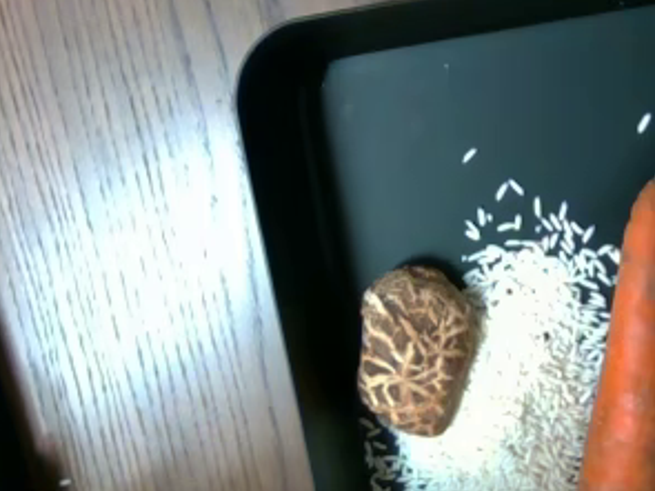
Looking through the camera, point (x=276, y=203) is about 252 millimeters away.
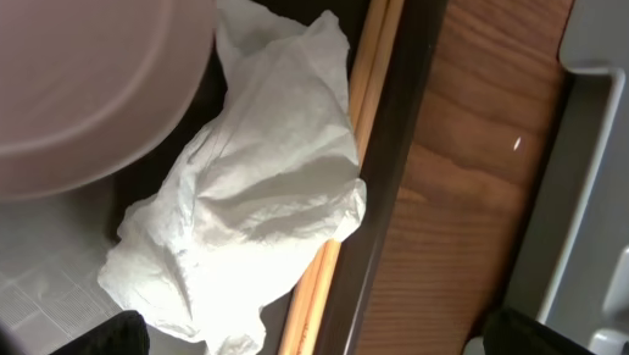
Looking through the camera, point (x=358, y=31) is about 154 millimeters away.
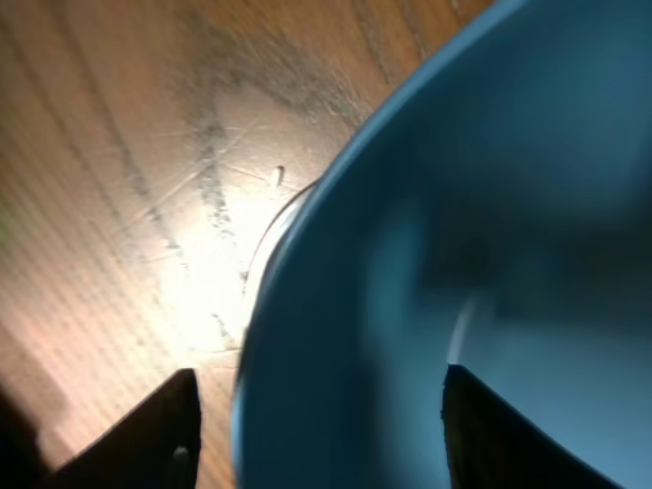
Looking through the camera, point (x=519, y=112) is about 92 millimeters away.
